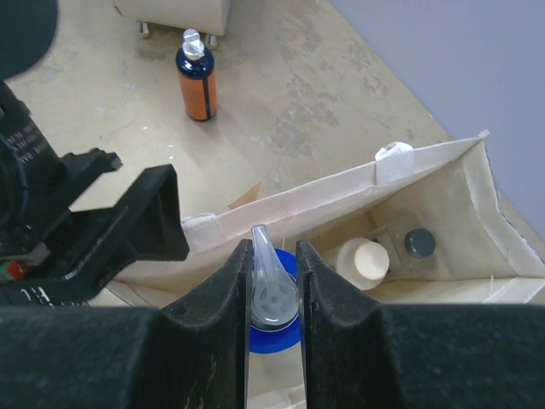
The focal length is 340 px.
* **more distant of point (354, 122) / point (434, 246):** Point (354, 122).
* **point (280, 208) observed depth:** 290 mm.
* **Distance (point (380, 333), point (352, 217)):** 552 mm.
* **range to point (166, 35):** 633 mm.
